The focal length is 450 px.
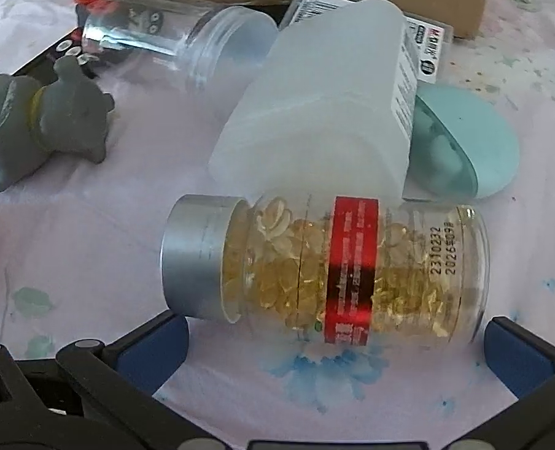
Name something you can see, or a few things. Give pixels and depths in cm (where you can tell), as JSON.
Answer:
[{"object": "capsule bottle", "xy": [329, 268], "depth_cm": 11.8}, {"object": "white plastic bottle", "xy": [329, 99], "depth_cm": 14.3}, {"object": "teal pill case", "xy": [464, 142], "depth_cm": 16.3}, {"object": "clear jar", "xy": [169, 35]}]

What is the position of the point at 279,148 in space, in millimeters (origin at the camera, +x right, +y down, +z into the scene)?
(0, -24, 144)

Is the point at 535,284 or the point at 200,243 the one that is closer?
the point at 200,243

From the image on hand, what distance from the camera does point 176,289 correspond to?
128mm

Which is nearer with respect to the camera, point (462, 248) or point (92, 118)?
point (462, 248)

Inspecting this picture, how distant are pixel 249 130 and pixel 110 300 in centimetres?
8.1

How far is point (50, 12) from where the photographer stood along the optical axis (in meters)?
0.288

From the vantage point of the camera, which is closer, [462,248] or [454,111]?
[462,248]

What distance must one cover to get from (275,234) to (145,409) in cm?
6.6

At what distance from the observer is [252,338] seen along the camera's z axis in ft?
0.495

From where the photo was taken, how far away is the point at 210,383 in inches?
5.65

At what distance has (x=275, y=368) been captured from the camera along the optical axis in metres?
0.145

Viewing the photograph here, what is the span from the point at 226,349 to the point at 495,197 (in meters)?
0.121

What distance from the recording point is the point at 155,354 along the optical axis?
11.6 centimetres

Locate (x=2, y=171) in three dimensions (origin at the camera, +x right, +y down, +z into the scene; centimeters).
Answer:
(-12.9, -2.3, 18.4)

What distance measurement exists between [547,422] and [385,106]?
0.352 ft

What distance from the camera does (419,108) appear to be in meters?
0.176

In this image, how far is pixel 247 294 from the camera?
0.125 m
